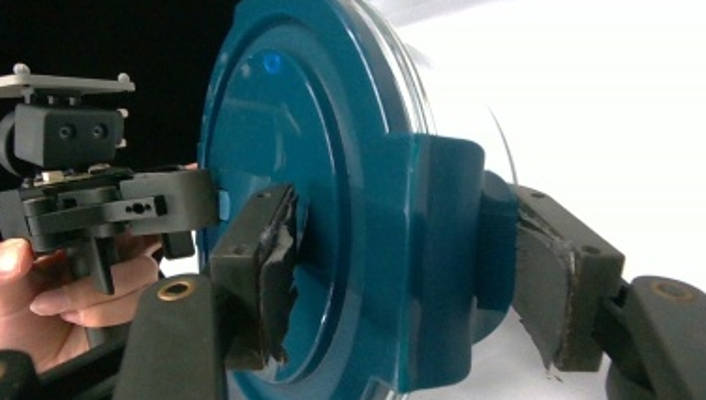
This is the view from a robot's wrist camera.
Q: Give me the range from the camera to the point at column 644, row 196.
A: Close to 12.6 cm.
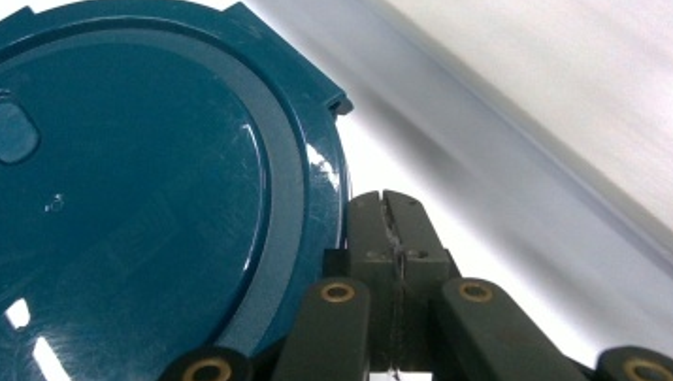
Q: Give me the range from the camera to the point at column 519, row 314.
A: Close to 6.5 cm.
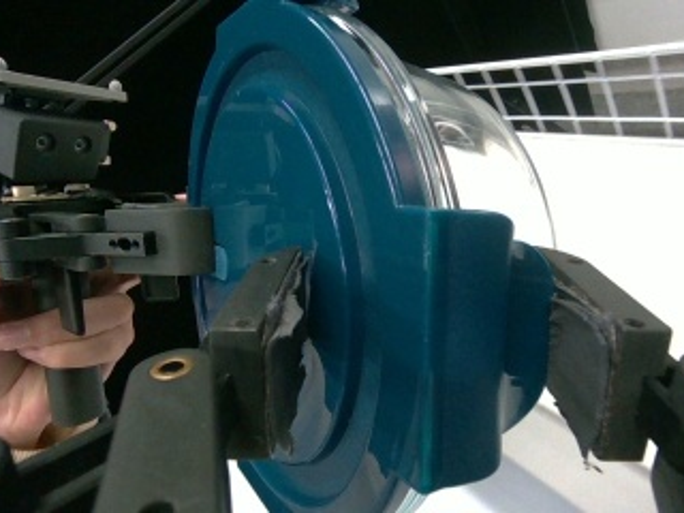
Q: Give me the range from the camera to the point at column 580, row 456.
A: Close to 31.9 cm.
